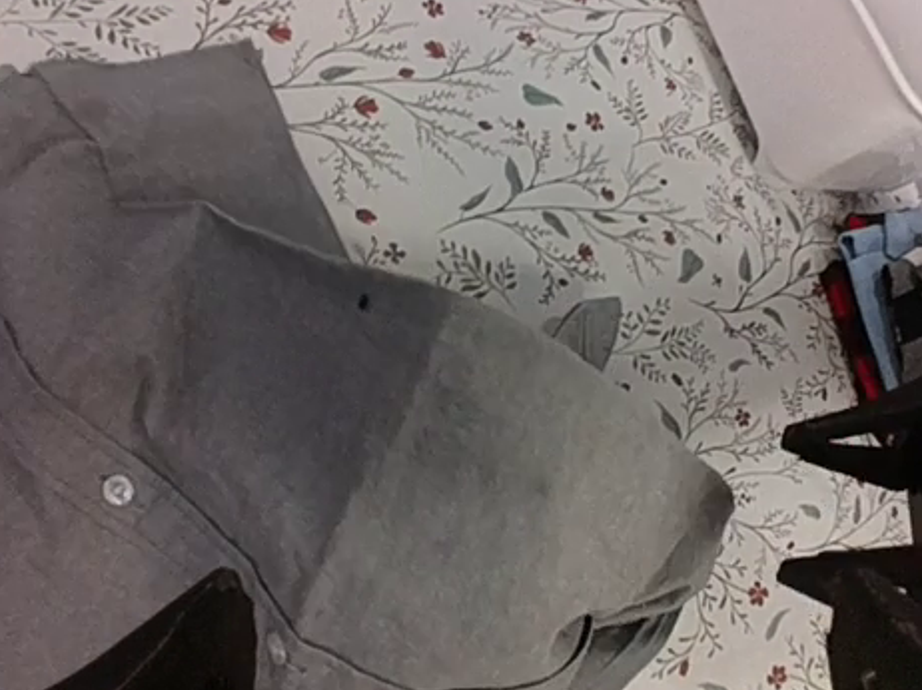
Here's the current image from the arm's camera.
**Fingertips: closer than 32 centimetres to the pale button at x=118, y=489? Yes or no?**
yes

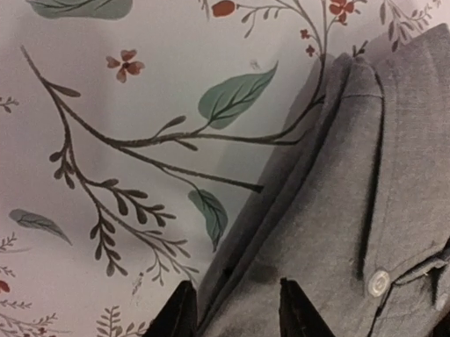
**Fingertips: closer than 10 centimetres to the grey cloth at x=379, y=204? Yes or no?**
yes

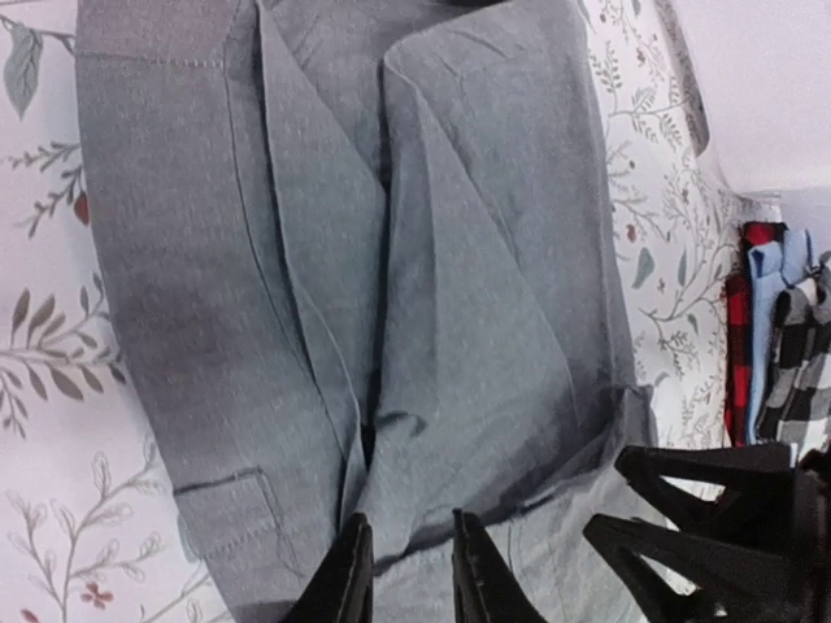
**Fingertips: closer than 5.5 centimetres to the grey cloth at x=333, y=201? Yes or no?**
no

